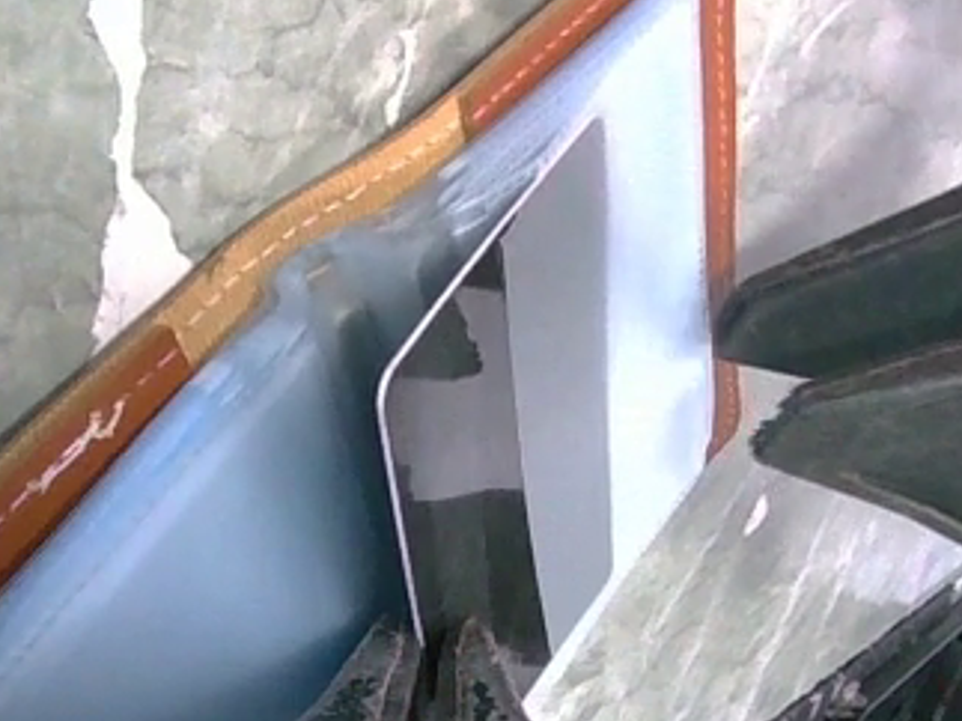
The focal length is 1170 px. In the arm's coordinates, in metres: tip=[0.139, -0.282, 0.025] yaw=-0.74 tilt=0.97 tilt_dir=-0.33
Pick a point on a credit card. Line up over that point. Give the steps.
Credit card: pixel (561, 367)
Spot straight below the gripper: (371, 597)
Offset right in the image ≈ 0.030 m
Offset up in the image ≈ 0.027 m
Image right, in the arm's axes = (cos(yaw), sin(yaw)) = (cos(-0.74), sin(-0.74)) = (0.738, -0.674)
Image up, in the arm's axes = (-sin(yaw), cos(yaw)) = (0.674, 0.738)
Move = offset right · image right + offset up · image up = 0.030 · (0.738, -0.674) + 0.027 · (0.674, 0.738) = (0.040, 0.000) m
Goal = tip + move = (0.139, -0.282) + (0.040, 0.000) = (0.179, -0.282) m
Distance to move = √(0.040² + 0.000²) = 0.040 m
Already lined up (within 0.02 m)? 0.040 ≥ 0.02, so no
